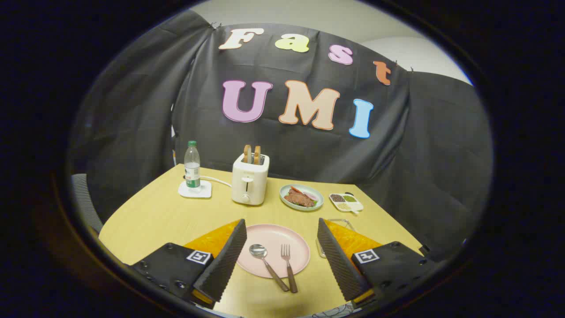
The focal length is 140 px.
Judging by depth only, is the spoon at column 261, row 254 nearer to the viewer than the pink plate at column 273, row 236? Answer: Yep.
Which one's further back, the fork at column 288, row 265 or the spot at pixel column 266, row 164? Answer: The spot at pixel column 266, row 164.
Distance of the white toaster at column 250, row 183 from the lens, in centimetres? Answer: 47.3 cm.
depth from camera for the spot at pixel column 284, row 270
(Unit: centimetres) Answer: 25.2 cm.
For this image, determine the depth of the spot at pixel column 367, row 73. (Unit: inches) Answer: 29.7 in.
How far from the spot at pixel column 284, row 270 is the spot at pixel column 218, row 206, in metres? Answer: 0.328 m.
